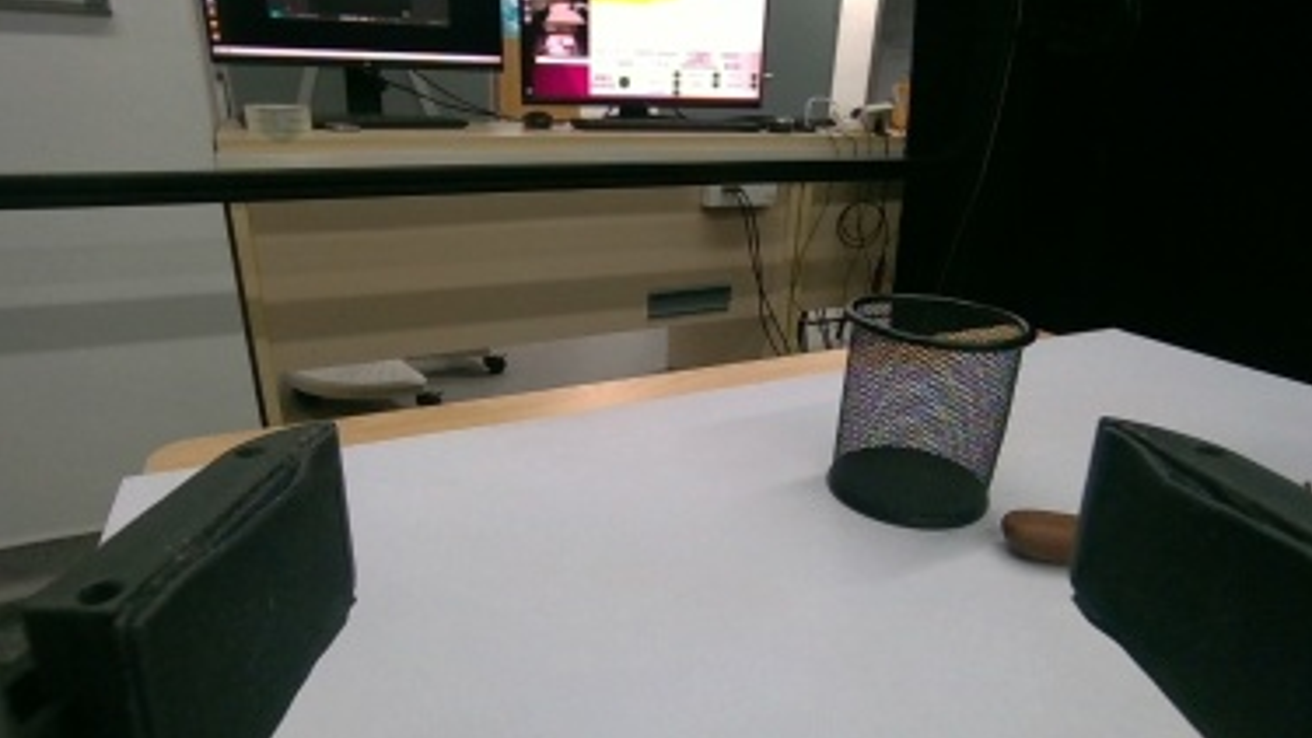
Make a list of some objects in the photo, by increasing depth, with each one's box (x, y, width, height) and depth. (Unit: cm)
1. brown wooden handle brush: [1001, 511, 77, 56]; 34.0 cm
2. black mesh pen holder: [829, 294, 207, 234]; 34.6 cm
3. black keyboard: [570, 115, 196, 18]; 176.5 cm
4. office chair: [287, 350, 220, 56]; 198.4 cm

